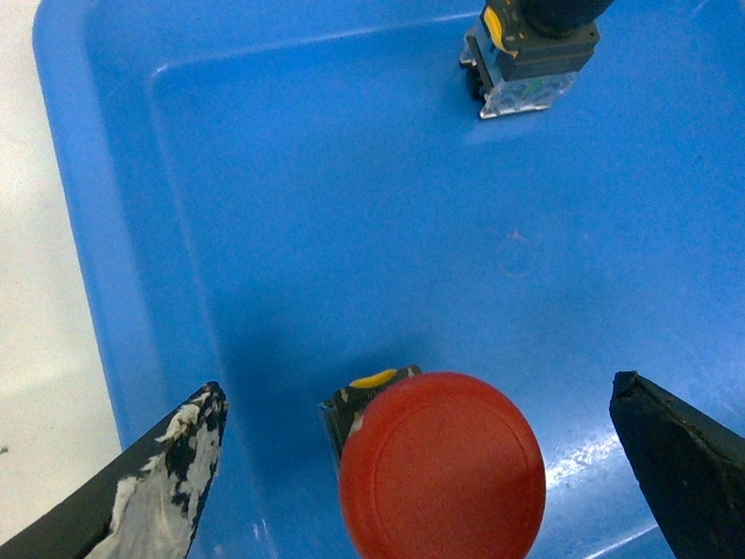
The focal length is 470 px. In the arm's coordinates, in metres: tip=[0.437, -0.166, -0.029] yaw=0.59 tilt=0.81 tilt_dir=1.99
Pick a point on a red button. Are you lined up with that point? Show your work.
Red button: pixel (442, 467)
Where the gripper would land if lowered straight down: (423, 398)
Error right in the image: about 0.000 m
Error up in the image: about -0.013 m
Image right, in the arm's axes = (cos(yaw), sin(yaw)) = (cos(0.59), sin(0.59)) = (0.831, 0.556)
Image up, in the arm's axes = (-sin(yaw), cos(yaw)) = (-0.556, 0.831)
Move = error right * image right + error up * image up = 0.000 * (0.831, 0.556) + (-0.013) * (-0.556, 0.831) = (0.007, -0.011) m
New position = tip + move = (0.437, -0.166) + (0.007, -0.011) = (0.444, -0.177) m
Distance to move = sqrt(0.007^2 + (-0.011)^2) = 0.013 m
Lined up (within 0.02 m)? 0.013 < 0.02, so yes
